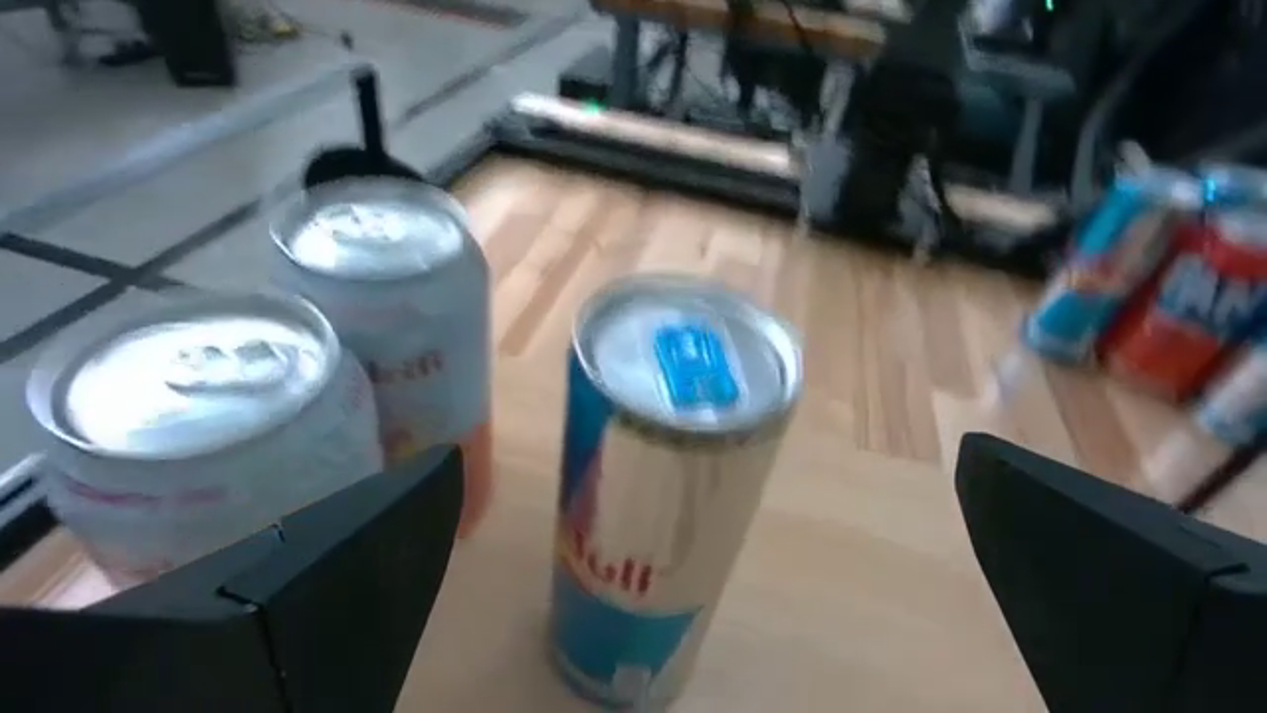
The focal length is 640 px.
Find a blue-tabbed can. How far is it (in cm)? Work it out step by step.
Location: (1155, 201)
Endpoints: (1078, 234), (1138, 282)
Size in pixels = √((1138 - 1078)² + (282 - 234)²) = 77 px
True size ≈ 5.0 cm
Distance from the camera = focal length × true size / size in pixels = 640 × 5.0 / 77 = 41.6 cm
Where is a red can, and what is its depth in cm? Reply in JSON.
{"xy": [1194, 313], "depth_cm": 42.0}
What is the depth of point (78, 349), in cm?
13.8
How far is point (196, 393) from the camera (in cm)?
13.3
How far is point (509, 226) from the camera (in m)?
0.54
